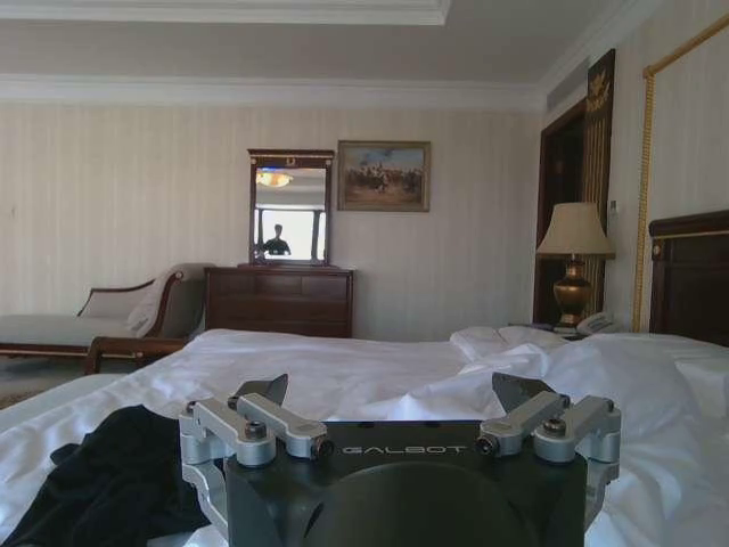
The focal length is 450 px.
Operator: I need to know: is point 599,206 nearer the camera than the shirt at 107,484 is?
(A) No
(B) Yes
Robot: (A) No
